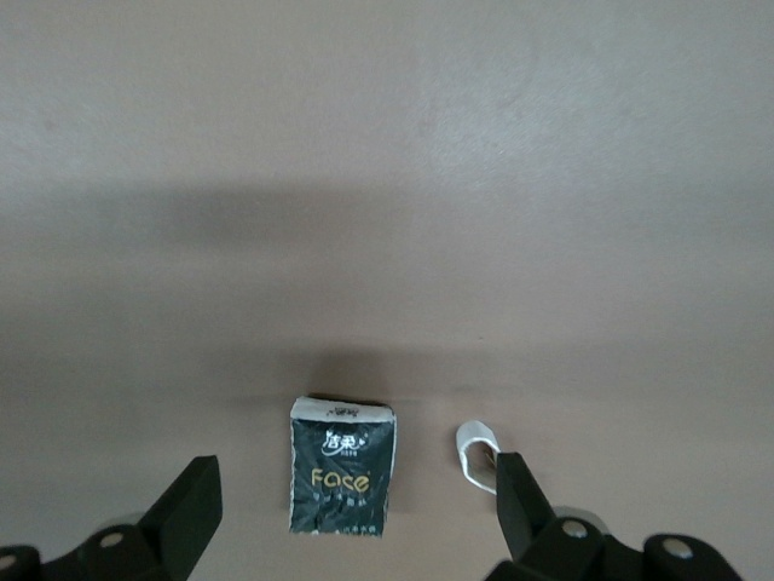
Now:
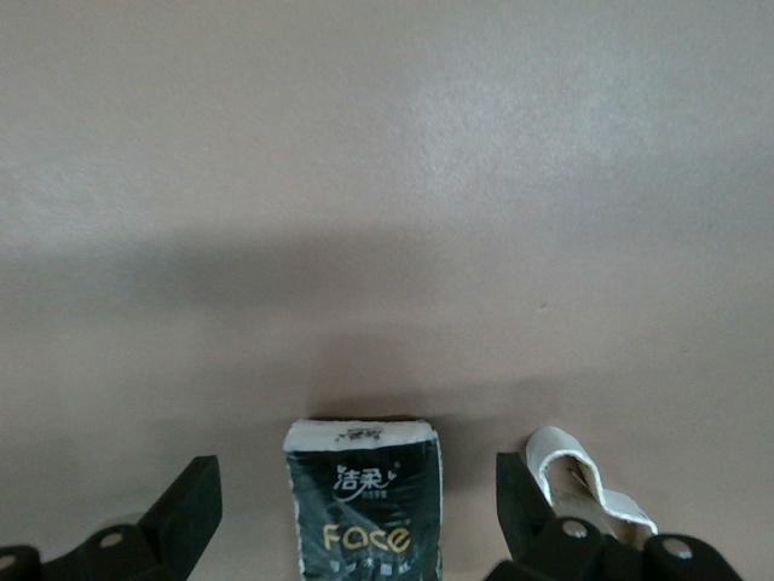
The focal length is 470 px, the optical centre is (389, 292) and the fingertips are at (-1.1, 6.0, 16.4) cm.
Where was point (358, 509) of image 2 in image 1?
[337, 461]
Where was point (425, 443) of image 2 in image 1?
[386, 423]
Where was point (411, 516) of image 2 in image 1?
[371, 469]
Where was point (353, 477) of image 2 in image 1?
[336, 440]
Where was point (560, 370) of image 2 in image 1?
[487, 370]
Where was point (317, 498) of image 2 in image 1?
[310, 450]
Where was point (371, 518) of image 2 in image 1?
[345, 468]
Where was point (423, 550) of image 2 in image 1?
[376, 492]
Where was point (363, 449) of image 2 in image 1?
[344, 422]
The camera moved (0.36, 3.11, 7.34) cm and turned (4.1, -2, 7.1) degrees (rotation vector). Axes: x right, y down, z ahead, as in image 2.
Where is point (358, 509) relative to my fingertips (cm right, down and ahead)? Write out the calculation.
Same point in image 1: (337, 461)
Lens distortion: small
With the camera's turn undone = (337, 461) rotated by (-4.1, 2, -7.1) degrees = (376, 504)
Shift in x = 376 - 358 = 18 px
Pixels from centre = 376 - 389 = -13 px
Depth = (focal length * move right - pixels from centre * move ahead) / shift = (470 * 0.36 - (-13) * 7.34) / 18 = (169.2 - (-95.42)) / 18 = 264.62 / 18 = 14.7 cm
Right of the camera = (x - centre x) * depth / focal length = (358 - 389) * 14.7 / 470 = -1.0 cm
Down from the camera = (y - centre y) * depth / focal length = (509 - 292) * 14.7 / 470 = 6.8 cm
Offset = (right, down, depth) - fingertips = (-1.0, 6.8, 14.7) - (-1.1, 6.0, 16.4) = (0.1, 0.8, -1.7) cm
Between the fingers? yes
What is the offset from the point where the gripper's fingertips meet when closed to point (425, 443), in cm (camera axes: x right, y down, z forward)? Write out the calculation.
Same point in image 1: (386, 423)
Lens distortion: small
With the camera's turn undone = (386, 423) rotated by (-4.1, 2, -7.1) degrees = (421, 458)
Shift in y = 458 - 443 = 15 px
Pixels from centre = 458 - 292 = 166 px
Depth = (focal length * move down - pixels from centre * move ahead) / shift = (470 * 3.11 - 166 * 7.34) / 15 = (1461.7 - 1218.44) / 15 = 243.26 / 15 = 16.2 cm
Right of the camera = (x - centre x) * depth / focal length = (425 - 389) * 16.2 / 470 = 1.2 cm
Down from the camera = (y - centre y) * depth / focal length = (443 - 292) * 16.2 / 470 = 5.2 cm
Offset = (right, down, depth) - fingertips = (1.2, 5.2, 16.2) - (-1.1, 6.0, 16.4) = (2.3, -0.8, -0.2) cm
Between the fingers? maybe
